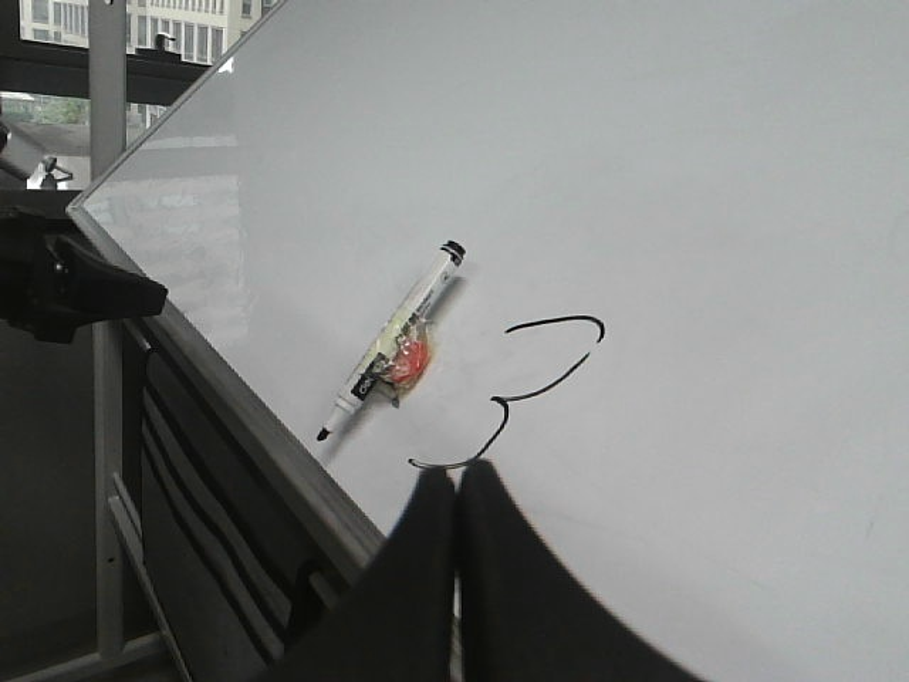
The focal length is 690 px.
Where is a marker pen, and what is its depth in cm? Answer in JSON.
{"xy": [428, 290], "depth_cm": 41.0}
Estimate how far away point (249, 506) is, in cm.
49.7
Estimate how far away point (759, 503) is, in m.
0.275
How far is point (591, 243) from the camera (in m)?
0.393
